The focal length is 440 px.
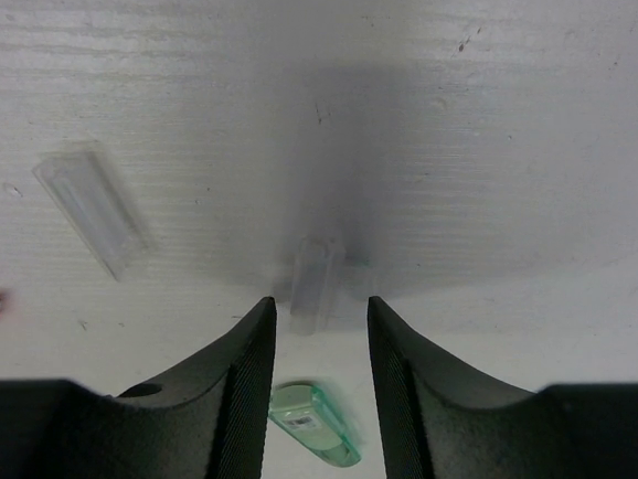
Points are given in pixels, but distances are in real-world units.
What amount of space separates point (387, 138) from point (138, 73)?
60mm

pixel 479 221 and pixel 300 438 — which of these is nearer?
pixel 479 221

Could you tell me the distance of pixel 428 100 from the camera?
0.330 feet

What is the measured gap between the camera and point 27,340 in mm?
175

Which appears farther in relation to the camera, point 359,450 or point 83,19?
point 359,450

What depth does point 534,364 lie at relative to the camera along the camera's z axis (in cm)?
18.6

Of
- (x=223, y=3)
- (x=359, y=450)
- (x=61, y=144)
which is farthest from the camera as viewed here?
(x=359, y=450)

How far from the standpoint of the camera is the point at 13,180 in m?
0.118

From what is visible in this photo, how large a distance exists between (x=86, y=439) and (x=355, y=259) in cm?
10.8

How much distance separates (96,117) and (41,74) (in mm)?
14

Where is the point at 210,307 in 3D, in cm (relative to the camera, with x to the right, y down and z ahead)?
(-3.9, 2.5, 15.8)

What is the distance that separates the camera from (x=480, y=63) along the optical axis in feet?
0.309

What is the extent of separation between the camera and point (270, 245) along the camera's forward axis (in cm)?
13.5

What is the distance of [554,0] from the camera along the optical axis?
0.085m

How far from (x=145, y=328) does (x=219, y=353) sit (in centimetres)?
8.8

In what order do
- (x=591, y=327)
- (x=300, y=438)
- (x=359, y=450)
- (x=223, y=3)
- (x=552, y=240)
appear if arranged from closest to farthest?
(x=223, y=3) < (x=552, y=240) < (x=591, y=327) < (x=300, y=438) < (x=359, y=450)

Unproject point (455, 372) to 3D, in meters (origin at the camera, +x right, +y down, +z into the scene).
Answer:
(0.026, 0.025, 0.081)

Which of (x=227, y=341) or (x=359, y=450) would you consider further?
(x=359, y=450)

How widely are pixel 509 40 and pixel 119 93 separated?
0.286 feet

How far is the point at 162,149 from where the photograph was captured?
0.364 ft

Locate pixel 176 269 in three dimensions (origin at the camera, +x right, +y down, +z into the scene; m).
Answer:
(-0.047, 0.010, 0.144)

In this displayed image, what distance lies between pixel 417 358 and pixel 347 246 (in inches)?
2.07

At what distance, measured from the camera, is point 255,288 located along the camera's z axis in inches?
5.91
